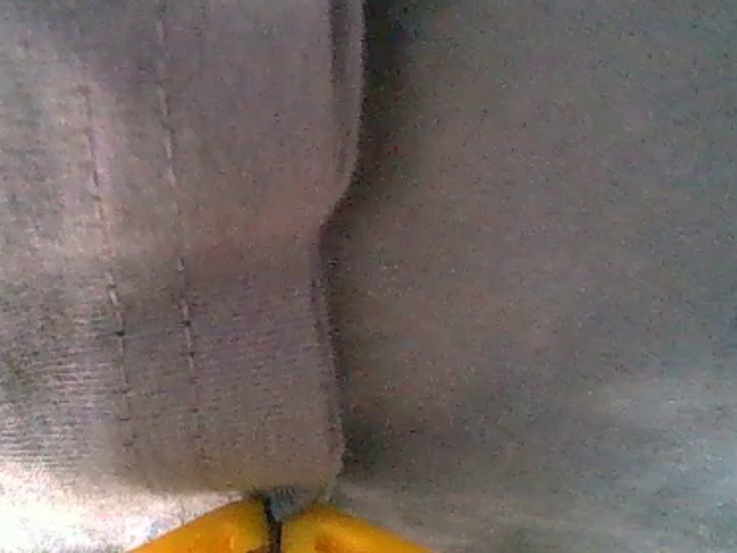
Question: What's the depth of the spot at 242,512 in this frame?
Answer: Its depth is about 8.6cm.

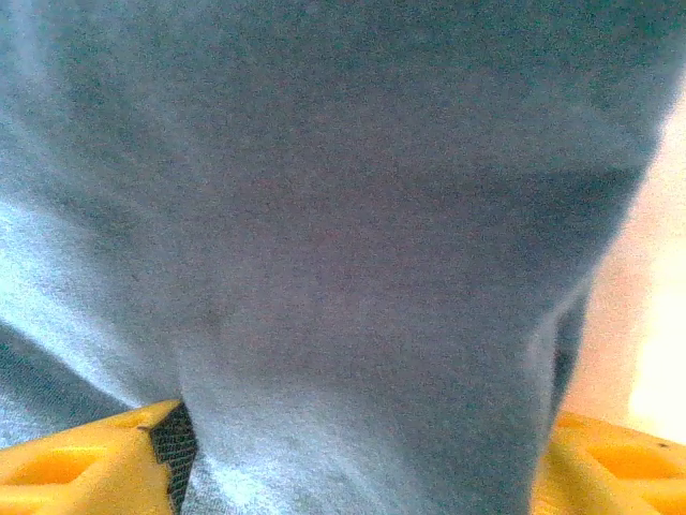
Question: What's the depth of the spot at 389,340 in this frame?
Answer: Its depth is about 8.4cm.

